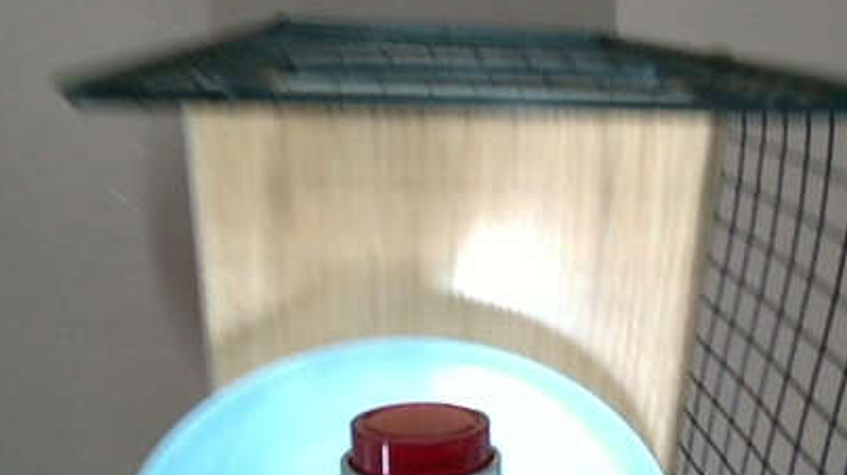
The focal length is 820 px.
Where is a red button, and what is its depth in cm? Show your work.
Pixel: (402, 440)
Endpoints: (354, 442), (490, 442)
Size in the image = 490 - 354 = 136 px
True size ~ 2.2 cm
Distance from the camera = focal length * true size / size in the image = 820 * 2.2 / 136 = 13.3 cm
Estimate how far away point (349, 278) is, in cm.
24.2
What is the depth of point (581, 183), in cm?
23.8
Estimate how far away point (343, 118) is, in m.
0.224
